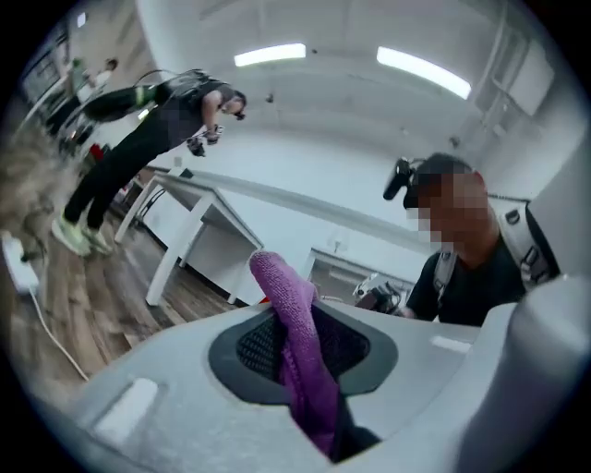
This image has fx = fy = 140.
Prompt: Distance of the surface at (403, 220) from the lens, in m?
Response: The camera is 1.36 m from the surface at (403, 220).

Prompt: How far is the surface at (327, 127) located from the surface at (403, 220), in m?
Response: Estimated: 1.96 m.

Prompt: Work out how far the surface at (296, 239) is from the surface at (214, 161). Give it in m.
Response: It's about 2.14 m.

